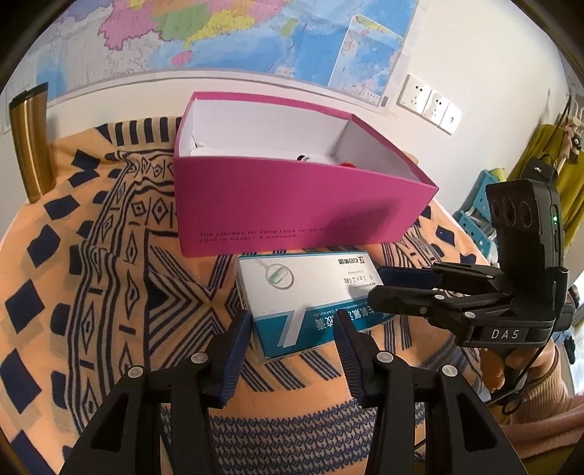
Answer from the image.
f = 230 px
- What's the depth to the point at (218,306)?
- 6.9 in
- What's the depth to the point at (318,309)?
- 5.5 in
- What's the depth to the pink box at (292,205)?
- 7.5 in
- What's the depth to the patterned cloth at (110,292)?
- 5.9 in
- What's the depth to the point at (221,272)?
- 7.9 in
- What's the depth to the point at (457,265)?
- 6.8 in
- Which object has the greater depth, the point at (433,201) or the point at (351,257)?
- the point at (433,201)
